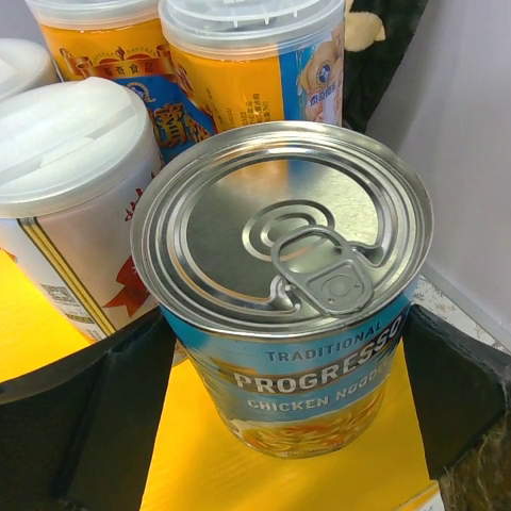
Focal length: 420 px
The white-lidded can at (52, 167) lands on which side, left or right, if the image is flipped side-to-side? Format: JSON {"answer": "right"}
Is the round silver-topped can at (282, 234)'s center x pixel coordinate less than the white-lidded can at (52, 167)'s? Format: JSON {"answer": "no"}
